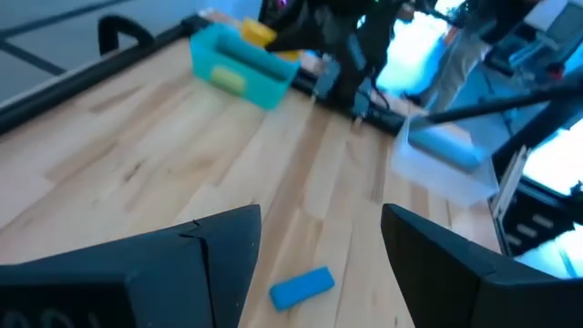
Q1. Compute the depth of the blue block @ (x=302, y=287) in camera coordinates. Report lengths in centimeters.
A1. 33.5

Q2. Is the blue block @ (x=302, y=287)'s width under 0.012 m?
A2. No

